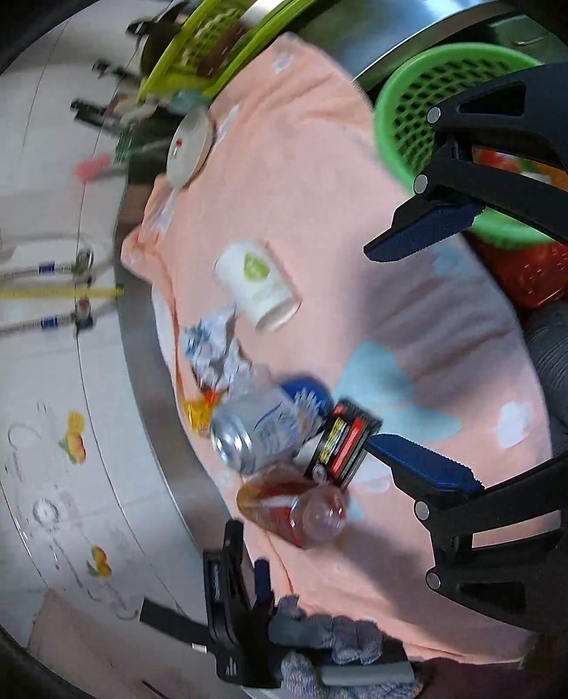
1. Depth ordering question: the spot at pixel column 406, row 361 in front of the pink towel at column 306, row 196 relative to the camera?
Yes
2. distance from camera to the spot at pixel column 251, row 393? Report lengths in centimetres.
22.8cm
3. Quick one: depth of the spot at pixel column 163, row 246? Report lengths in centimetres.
55.1cm
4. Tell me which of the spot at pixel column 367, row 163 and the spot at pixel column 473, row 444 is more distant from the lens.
The spot at pixel column 367, row 163
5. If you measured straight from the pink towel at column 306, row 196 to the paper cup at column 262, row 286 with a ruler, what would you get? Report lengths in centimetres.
10.9cm
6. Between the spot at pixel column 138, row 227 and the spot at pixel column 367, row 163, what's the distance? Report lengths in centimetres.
62.5cm
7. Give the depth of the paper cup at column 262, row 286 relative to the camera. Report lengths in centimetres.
24.5cm
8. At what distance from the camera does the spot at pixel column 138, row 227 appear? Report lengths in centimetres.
56.4cm
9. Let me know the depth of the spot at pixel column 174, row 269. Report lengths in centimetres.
50.3cm
